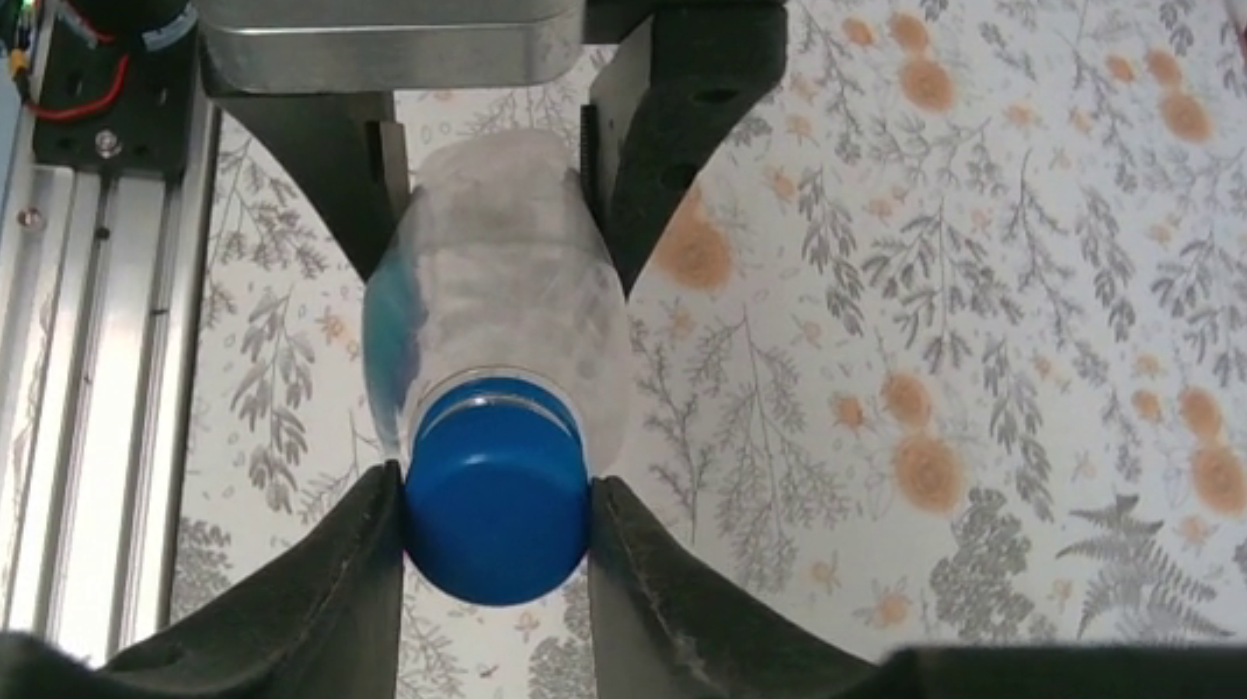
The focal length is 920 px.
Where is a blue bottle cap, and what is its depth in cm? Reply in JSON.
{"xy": [495, 490], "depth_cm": 13.7}
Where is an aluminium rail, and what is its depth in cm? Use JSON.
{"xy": [40, 380], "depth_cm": 41.1}
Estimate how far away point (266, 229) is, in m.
0.46
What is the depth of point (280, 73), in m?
0.10
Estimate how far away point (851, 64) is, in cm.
57.9
